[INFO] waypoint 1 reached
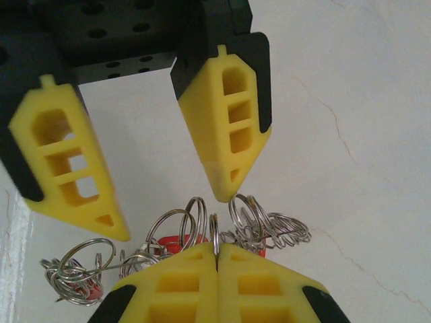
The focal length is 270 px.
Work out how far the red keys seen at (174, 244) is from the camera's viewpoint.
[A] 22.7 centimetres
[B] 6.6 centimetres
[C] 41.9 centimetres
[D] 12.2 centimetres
[A]
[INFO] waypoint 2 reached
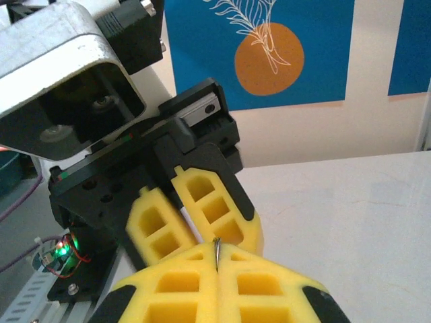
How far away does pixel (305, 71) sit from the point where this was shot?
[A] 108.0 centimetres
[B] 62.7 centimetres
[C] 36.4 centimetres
[B]
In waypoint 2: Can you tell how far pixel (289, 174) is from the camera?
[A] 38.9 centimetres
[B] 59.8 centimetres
[B]
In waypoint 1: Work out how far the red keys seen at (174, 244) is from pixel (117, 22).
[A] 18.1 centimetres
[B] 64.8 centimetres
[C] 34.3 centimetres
[A]
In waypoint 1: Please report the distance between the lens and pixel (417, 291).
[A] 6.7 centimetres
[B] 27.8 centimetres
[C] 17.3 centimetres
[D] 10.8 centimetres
[B]
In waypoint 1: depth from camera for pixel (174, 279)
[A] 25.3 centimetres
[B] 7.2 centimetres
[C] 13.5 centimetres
[B]
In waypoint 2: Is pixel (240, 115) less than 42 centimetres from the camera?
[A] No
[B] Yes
[A]
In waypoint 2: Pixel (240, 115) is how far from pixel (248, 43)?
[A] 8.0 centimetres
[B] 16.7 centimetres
[B]
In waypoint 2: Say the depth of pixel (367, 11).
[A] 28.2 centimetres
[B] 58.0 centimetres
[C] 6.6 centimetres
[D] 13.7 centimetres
[B]
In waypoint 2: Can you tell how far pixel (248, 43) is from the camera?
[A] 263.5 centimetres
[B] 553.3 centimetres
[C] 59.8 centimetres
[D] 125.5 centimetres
[C]
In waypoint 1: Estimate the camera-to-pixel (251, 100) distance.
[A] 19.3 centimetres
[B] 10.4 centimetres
[B]
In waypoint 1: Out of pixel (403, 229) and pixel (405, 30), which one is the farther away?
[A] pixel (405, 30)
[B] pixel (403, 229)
[A]
